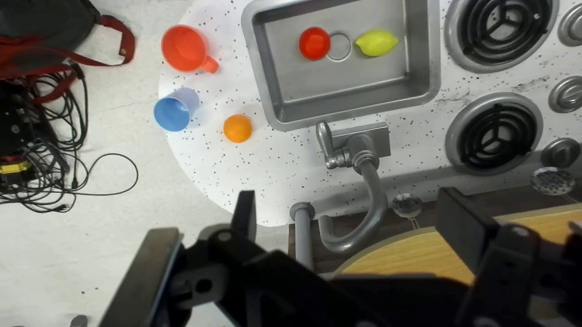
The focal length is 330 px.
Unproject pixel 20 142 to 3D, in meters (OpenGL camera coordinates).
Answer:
(-0.821, 0.063, -1.018)

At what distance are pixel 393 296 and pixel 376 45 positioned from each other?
43.9cm

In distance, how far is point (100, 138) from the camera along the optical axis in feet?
3.741

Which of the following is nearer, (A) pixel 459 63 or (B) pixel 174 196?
(A) pixel 459 63

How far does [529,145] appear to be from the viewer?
0.475 meters

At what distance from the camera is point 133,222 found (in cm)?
130.0

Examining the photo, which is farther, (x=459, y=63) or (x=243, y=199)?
(x=459, y=63)

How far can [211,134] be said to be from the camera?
1.696ft

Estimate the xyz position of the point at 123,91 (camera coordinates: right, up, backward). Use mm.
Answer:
(-530, 230, -1065)

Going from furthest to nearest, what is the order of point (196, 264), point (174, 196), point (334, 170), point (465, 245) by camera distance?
1. point (174, 196)
2. point (334, 170)
3. point (465, 245)
4. point (196, 264)

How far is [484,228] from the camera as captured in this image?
0.410 feet

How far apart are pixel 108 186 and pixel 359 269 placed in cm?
118.4

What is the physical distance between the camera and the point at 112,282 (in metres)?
1.449

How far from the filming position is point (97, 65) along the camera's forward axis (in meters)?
0.996

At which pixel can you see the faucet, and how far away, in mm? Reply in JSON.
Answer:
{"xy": [378, 191], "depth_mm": 375}

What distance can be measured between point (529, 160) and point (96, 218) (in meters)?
1.385

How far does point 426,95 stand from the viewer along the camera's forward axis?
1.517 ft

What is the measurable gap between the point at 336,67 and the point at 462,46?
0.174 meters
